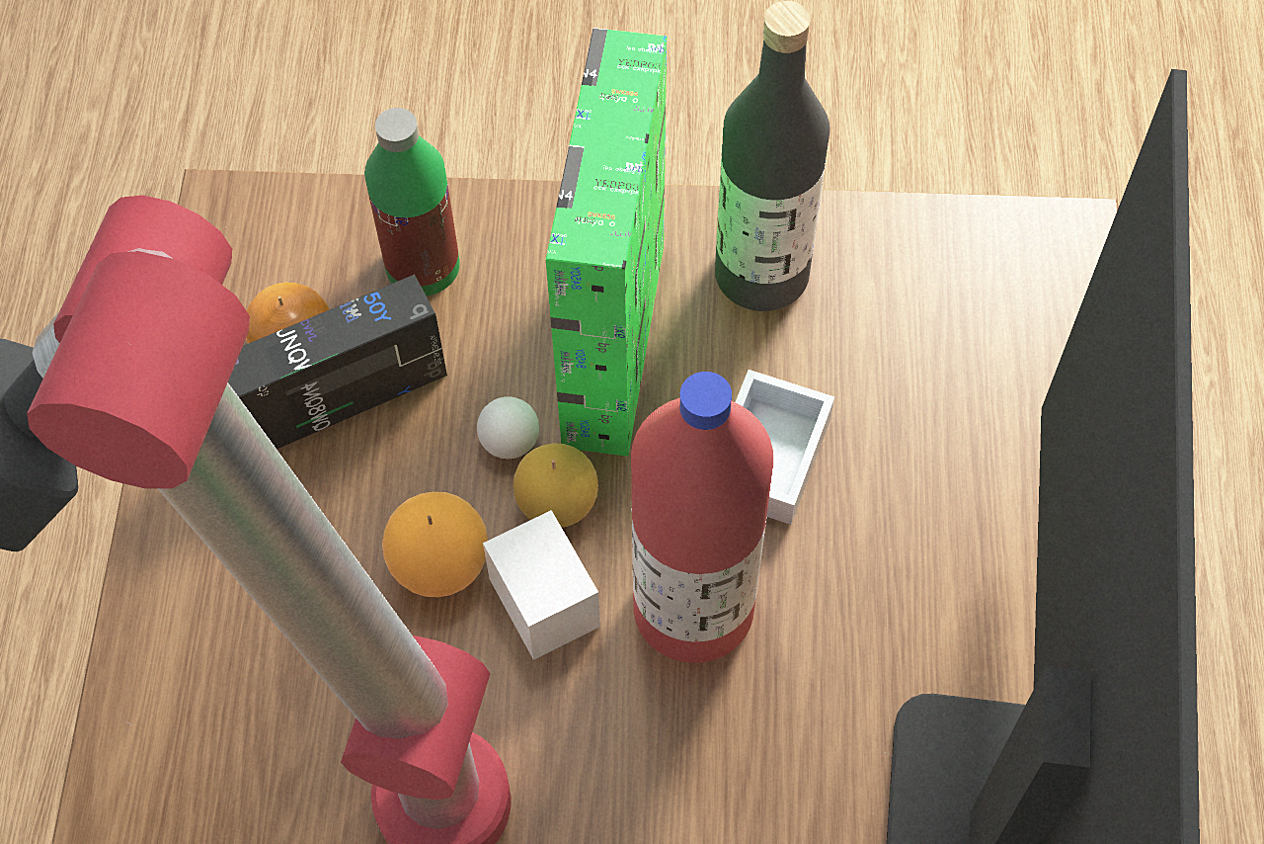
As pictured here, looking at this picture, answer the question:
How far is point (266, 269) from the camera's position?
4.879 feet

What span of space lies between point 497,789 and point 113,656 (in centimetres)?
30.4

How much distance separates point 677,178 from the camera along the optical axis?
2.38 meters

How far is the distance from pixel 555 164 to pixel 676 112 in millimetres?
179

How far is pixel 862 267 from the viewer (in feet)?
4.87

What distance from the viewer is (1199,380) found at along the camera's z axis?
2.23 meters

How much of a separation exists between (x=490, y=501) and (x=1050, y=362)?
447 millimetres

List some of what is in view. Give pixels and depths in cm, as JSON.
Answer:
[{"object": "bottle", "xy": [698, 520], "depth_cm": 111.9}]

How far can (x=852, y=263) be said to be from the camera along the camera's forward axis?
1486 millimetres

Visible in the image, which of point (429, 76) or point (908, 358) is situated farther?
point (429, 76)

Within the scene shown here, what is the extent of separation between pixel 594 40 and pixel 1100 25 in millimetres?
1424

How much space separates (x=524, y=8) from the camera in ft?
8.27

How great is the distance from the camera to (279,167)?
2.40m

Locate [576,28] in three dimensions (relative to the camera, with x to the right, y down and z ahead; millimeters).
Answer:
(-75, -532, 2504)

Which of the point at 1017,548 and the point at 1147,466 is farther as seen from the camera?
the point at 1017,548

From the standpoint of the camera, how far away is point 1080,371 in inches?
46.11

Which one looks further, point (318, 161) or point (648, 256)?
point (318, 161)

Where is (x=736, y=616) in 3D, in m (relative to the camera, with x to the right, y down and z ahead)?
(0.072, 0.133, 1.272)
